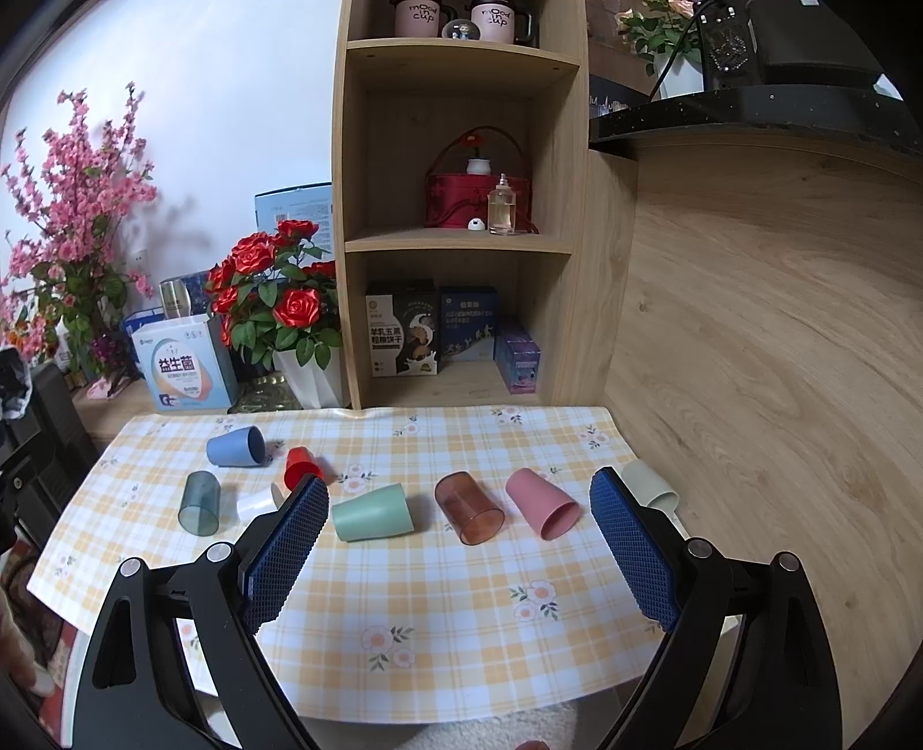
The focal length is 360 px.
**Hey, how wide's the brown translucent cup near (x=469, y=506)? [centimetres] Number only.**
6.5

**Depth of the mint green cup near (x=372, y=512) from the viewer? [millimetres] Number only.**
449

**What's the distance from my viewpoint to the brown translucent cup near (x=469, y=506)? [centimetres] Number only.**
45.6

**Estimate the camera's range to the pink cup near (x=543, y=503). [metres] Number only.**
0.466

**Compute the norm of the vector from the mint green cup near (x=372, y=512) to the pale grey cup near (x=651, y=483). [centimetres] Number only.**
41.9

